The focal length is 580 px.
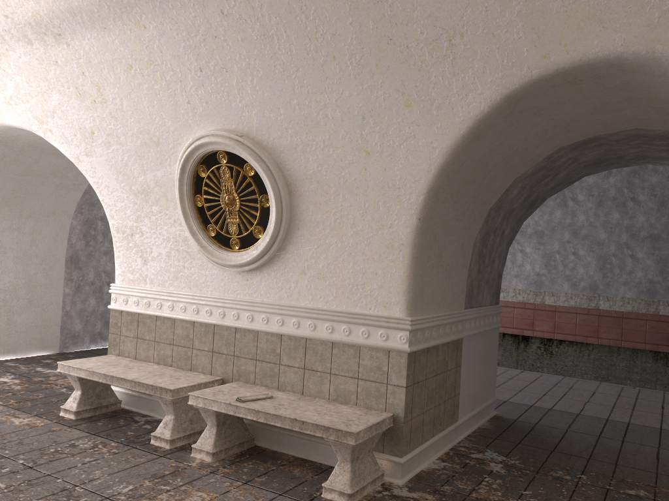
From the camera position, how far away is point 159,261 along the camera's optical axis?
5631mm

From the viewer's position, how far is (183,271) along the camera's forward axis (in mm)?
5471

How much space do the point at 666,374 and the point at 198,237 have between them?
30.7 ft

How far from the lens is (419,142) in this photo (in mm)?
4002

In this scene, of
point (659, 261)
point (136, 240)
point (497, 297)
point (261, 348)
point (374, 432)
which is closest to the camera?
point (374, 432)

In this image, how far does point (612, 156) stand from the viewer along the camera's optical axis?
18.9 feet

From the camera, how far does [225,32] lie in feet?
13.8

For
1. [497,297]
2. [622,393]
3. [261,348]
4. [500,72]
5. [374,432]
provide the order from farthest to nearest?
[622,393], [497,297], [261,348], [374,432], [500,72]

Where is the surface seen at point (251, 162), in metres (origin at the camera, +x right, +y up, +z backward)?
(-0.67, 0.72, -4.70)

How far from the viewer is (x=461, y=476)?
4509 mm

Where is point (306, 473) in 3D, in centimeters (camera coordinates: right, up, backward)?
(-21, -169, -437)

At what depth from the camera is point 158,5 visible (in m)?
4.27

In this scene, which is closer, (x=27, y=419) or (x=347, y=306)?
(x=347, y=306)

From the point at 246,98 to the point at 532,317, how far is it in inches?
353

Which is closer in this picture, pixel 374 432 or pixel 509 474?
pixel 374 432

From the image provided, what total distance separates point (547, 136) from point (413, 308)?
69.7 inches

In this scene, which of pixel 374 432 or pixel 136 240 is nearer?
pixel 374 432

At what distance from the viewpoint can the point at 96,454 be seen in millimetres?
4500

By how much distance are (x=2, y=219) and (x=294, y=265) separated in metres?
4.93

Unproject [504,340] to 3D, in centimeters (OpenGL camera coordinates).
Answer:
(354, -188, -1210)

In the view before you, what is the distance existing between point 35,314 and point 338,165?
19.2ft

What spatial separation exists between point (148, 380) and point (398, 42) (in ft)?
11.0

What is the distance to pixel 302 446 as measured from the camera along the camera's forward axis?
15.5ft
